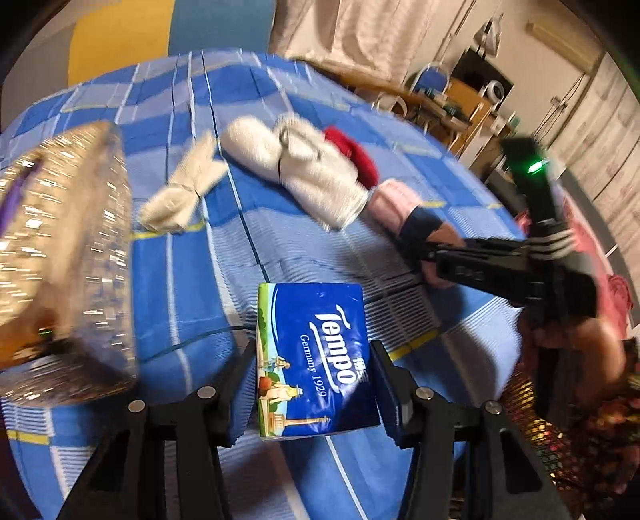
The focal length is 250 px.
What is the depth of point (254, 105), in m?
0.35
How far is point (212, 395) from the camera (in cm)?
7.4
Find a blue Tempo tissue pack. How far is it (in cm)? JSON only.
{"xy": [316, 360], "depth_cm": 10.2}
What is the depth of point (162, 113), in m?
0.33
